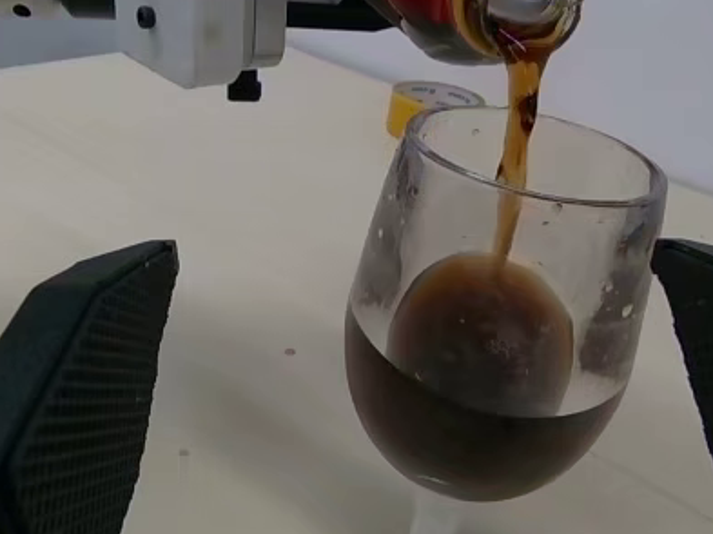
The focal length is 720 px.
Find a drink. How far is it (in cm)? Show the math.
Location: (458, 398)
Opposite edges: (408, 289), (545, 482)
Span in the image = √((545 - 408)² + (482 - 289)²) = 237 px
Actual span ≈ 5.5 cm
Distance = focal length · actual span / span in the image = 720 · 5.5 / 237 = 16.7 cm
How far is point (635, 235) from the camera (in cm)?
13.5
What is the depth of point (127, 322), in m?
0.081
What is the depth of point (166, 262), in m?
0.096
